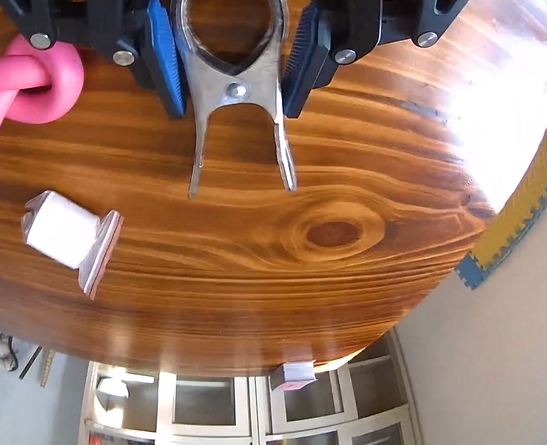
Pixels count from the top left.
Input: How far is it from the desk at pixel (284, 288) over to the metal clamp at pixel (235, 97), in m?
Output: It comes to 0.186 meters.
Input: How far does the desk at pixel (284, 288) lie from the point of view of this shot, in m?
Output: The depth is 0.250 meters.
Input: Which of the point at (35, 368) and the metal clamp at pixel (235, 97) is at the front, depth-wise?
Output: The metal clamp at pixel (235, 97) is nearer the lens.
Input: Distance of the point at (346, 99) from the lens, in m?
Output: 0.128 meters, roughly.
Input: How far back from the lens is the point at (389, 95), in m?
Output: About 0.129 meters from the camera.
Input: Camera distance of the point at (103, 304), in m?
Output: About 0.253 meters.
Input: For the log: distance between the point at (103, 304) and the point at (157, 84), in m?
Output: Just about 0.258 meters.
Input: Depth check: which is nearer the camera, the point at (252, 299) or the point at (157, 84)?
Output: The point at (157, 84), by the look of it.
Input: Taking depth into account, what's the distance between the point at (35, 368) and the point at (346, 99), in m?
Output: Estimated: 2.137 meters.
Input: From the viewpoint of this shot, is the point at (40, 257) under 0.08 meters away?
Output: No.
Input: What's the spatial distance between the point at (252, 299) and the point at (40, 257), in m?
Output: Around 0.200 meters, point to point.
